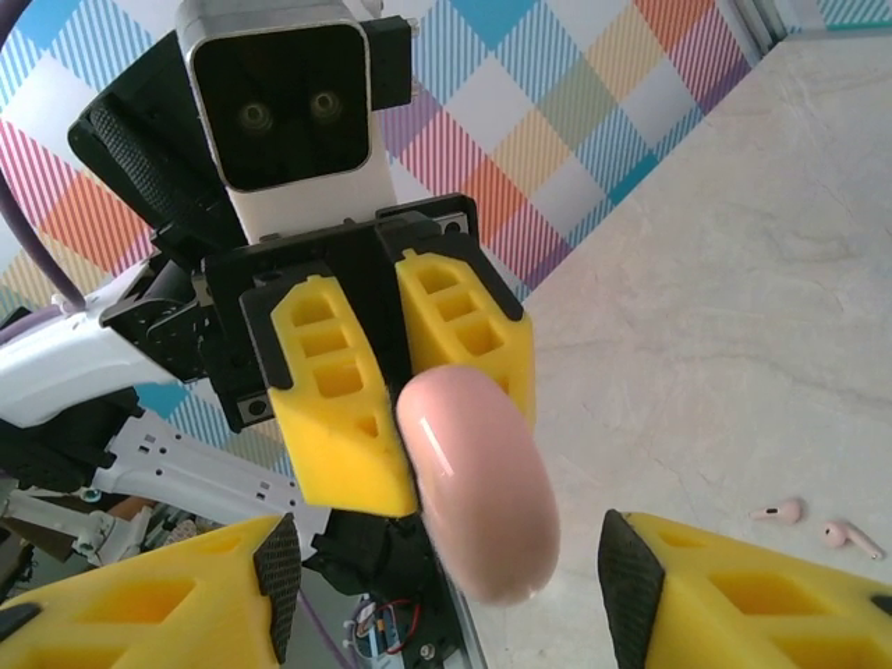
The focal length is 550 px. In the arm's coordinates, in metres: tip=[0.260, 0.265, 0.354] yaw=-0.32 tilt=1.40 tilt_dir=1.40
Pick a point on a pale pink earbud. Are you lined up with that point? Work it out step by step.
Pale pink earbud: pixel (788, 512)
Going straight down, the gripper lands at: (471, 557)
Error right in the picture ~ 0.016 m
Error up in the picture ~ 0.163 m
Picture right, in the arm's axes = (cos(yaw), sin(yaw)) = (cos(-0.32), sin(-0.32)) = (0.949, -0.315)
Picture up, in the arm's axes = (-sin(yaw), cos(yaw)) = (0.315, 0.949)
Move = error right * picture right + error up * picture up = 0.016 * (0.949, -0.315) + 0.163 * (0.315, 0.949) = (0.067, 0.150) m
Goal = tip + move = (0.260, 0.265) + (0.067, 0.150) = (0.327, 0.415) m
Length of the move = sqrt(0.067**2 + 0.150**2) = 0.164 m
Lined up (within 0.02 m)? 0.164 >= 0.02, so no
